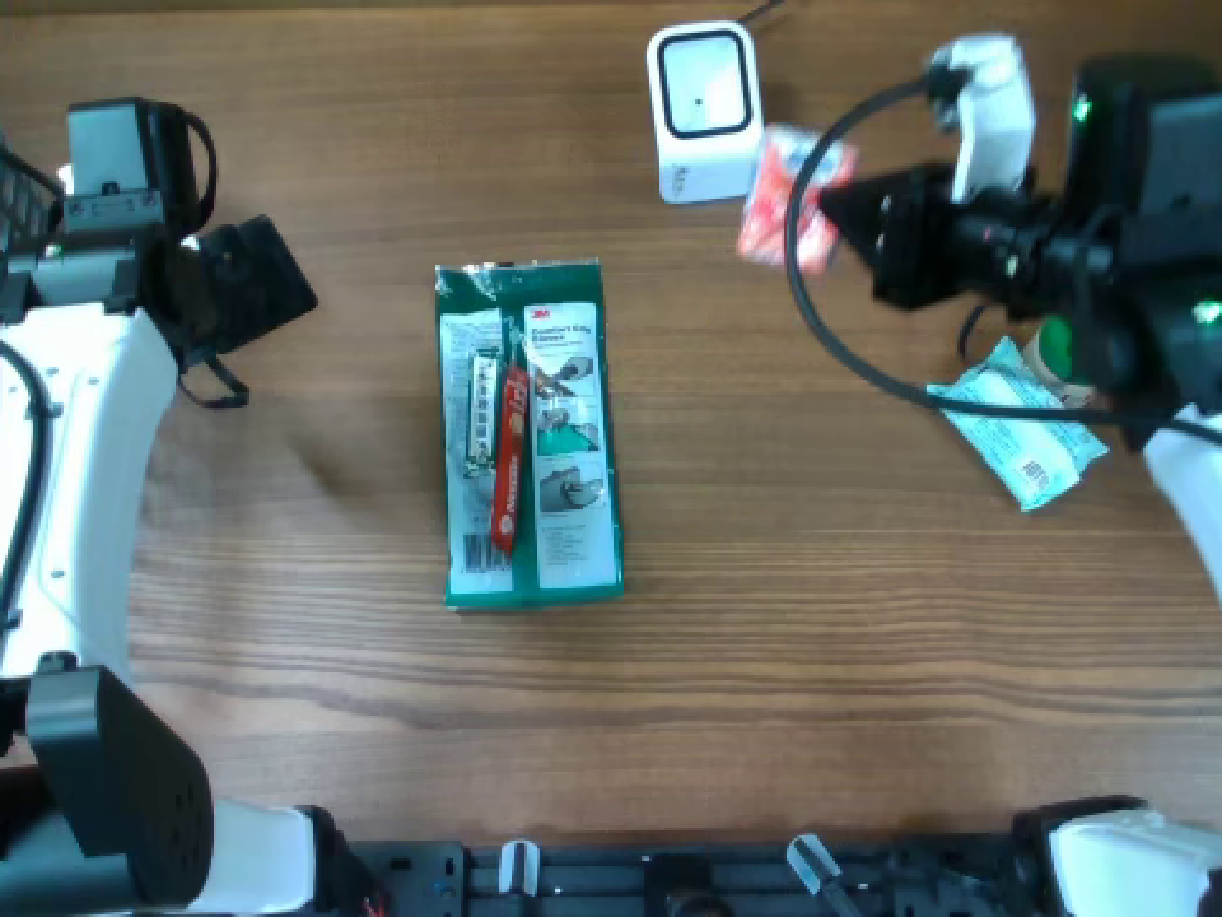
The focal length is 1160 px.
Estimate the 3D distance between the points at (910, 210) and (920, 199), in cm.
0.8
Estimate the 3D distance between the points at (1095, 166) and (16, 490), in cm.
47.8
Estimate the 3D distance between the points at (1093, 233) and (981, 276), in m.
0.059
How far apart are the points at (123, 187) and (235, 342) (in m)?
0.148
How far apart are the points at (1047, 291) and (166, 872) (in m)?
0.465
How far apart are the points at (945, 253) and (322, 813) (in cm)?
48.9
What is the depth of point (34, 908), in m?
0.446
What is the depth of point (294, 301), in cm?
74.2
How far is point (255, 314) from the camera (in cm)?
71.9
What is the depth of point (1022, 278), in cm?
57.2
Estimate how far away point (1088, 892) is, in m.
0.644
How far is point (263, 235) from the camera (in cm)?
74.2
